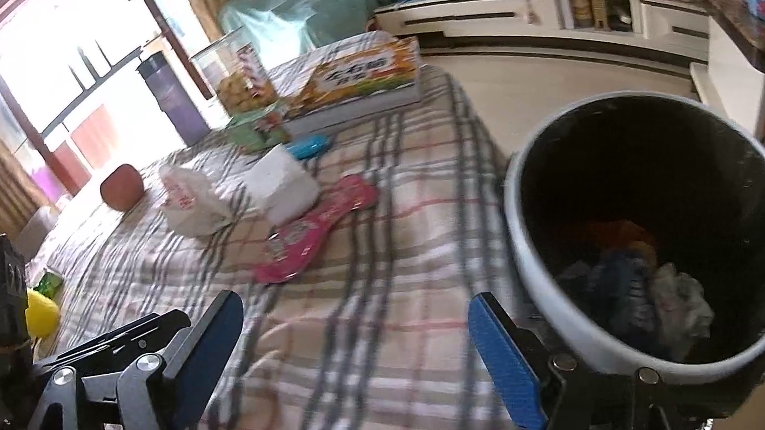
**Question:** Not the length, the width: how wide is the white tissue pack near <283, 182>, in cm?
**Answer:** ~4.8 centimeters

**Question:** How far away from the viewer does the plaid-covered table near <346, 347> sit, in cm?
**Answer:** ~16.5 centimeters

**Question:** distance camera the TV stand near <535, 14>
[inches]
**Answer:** ~46.2 inches

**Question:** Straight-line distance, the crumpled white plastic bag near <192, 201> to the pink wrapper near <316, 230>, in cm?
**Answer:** ~14.5 centimeters

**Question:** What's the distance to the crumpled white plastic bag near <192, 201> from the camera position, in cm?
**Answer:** ~29.2 centimeters

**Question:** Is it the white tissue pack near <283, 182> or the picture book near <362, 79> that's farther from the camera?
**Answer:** The picture book

